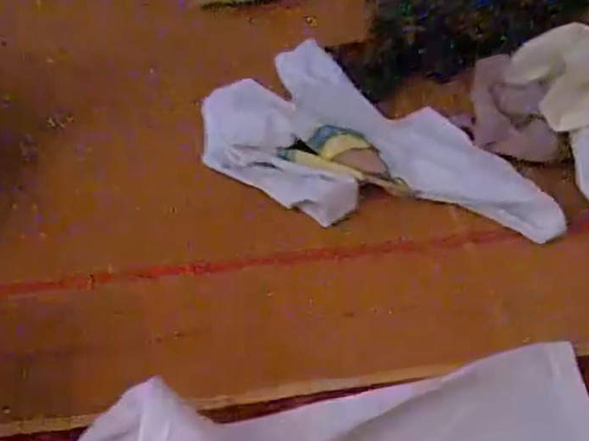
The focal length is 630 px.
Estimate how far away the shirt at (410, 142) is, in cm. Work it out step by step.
Endpoints: (234, 82), (543, 242)
Actual size ≈ 37.3 cm
Apparent size = √((543 − 234)² + (242 − 82)²) = 348 px
Depth = focal length × actual size ÷ apparent size = 630 × 37.3 ÷ 348 = 67.5 cm
